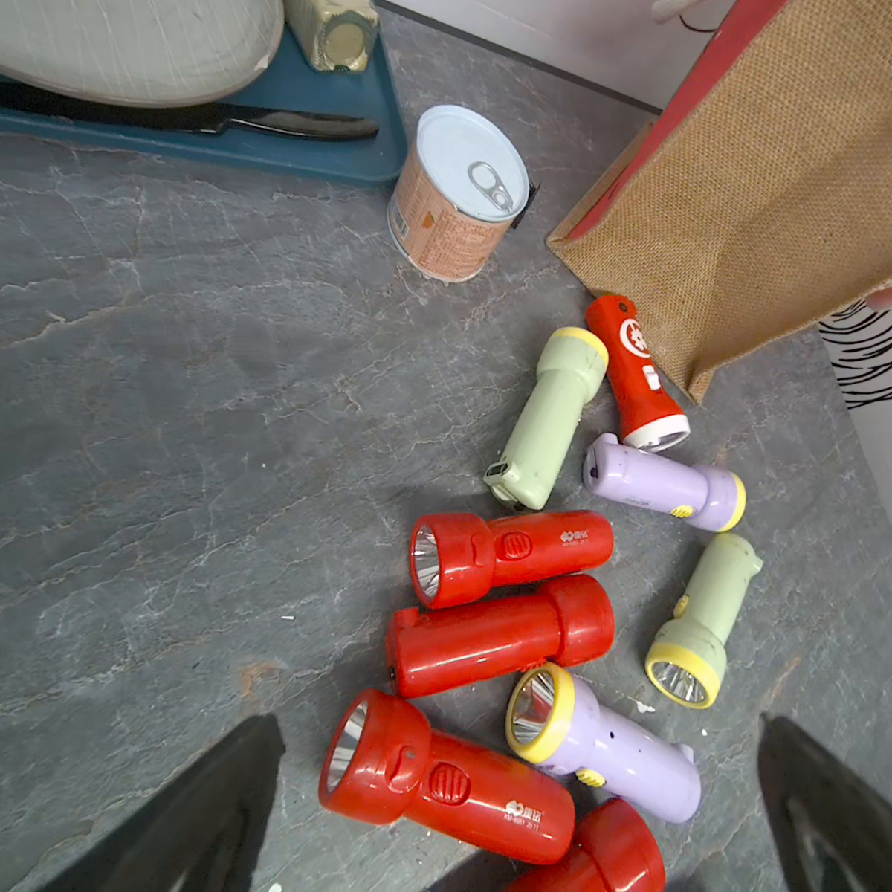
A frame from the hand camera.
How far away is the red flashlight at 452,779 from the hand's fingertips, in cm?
Around 15.2 centimeters to the red flashlight at 452,779.
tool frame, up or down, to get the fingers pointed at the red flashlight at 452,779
Shift down.
